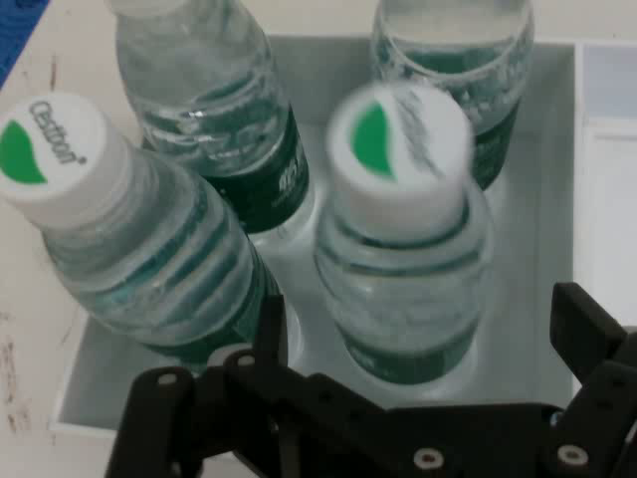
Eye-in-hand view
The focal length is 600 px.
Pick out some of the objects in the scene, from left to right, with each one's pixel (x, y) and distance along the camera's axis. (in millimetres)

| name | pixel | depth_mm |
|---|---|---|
| clear plastic water bottle | [146, 245] | 177 |
| clear plastic water bottle | [203, 86] | 206 |
| clear plastic water bottle | [403, 255] | 159 |
| clear plastic water bottle | [479, 52] | 204 |
| gray plastic tray | [512, 358] | 300 |

